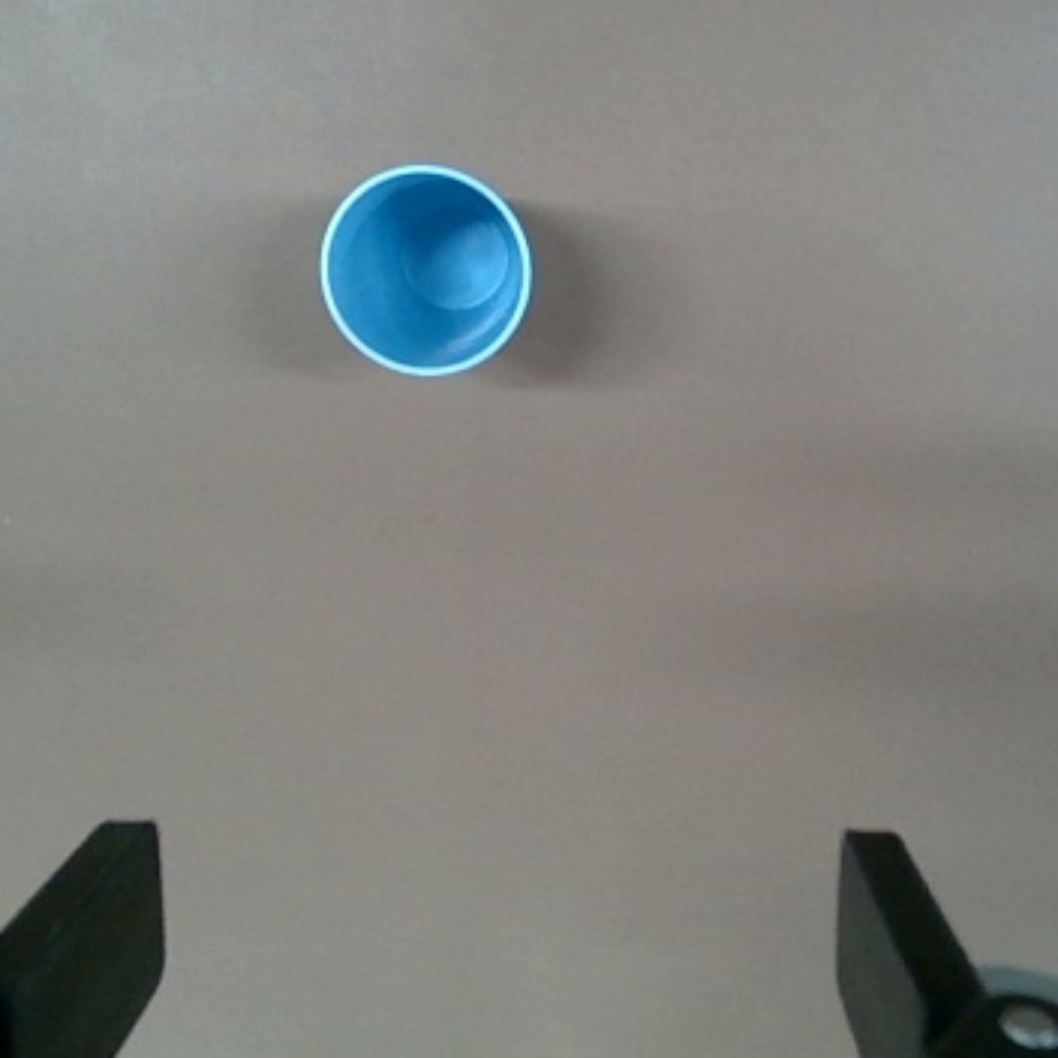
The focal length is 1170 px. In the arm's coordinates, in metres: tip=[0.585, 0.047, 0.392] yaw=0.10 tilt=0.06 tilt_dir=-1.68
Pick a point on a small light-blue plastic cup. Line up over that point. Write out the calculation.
Small light-blue plastic cup: pixel (428, 275)
Going straight down, the gripper lands at: (566, 416)
Gap right in the picture ~ -0.062 m
Gap up in the picture ~ 0.067 m
Picture right, in the arm's axes = (cos(yaw), sin(yaw)) = (cos(0.10), sin(0.10)) = (0.995, 0.100)
Picture up, in the arm's axes = (-sin(yaw), cos(yaw)) = (-0.100, 0.995)
Move = gap right * picture right + gap up * picture up = -0.062 * (0.995, 0.100) + 0.067 * (-0.100, 0.995) = (-0.068, 0.060) m
Target = tip + move = (0.585, 0.047) + (-0.068, 0.060) = (0.517, 0.107) m
Length of the move = sqrt((-0.068)**2 + 0.060**2) = 0.091 m
Already lined up (within 0.02 m)? 0.091 >= 0.02, so no
